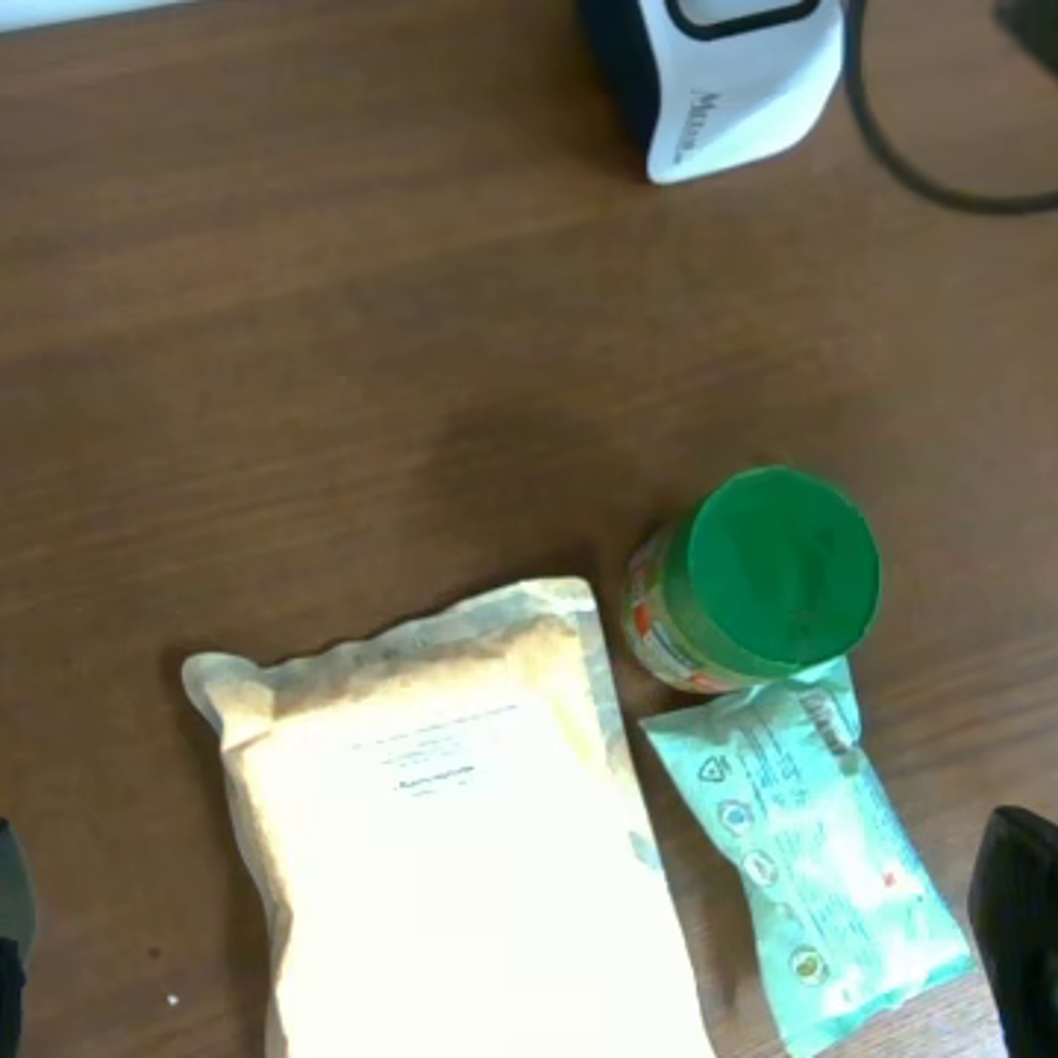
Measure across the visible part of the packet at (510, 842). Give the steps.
Physical size: about 13.3 cm
Endpoints: (266, 899), (644, 812)
Size in the image = sqrt((644 - 266)^2 + (899 - 812)^2) = 388 px
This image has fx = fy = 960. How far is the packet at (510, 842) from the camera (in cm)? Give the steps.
Depth = focal length * physical size / size in the image = 960 * 13.3 / 388 = 32.9 cm
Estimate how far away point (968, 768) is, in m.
0.38
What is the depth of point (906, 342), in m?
0.43
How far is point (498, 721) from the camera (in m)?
0.34
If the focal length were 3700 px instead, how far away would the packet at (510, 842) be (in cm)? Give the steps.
Depth = focal length * physical size / size in the image = 3700 * 13.3 / 388 = 126.8 cm
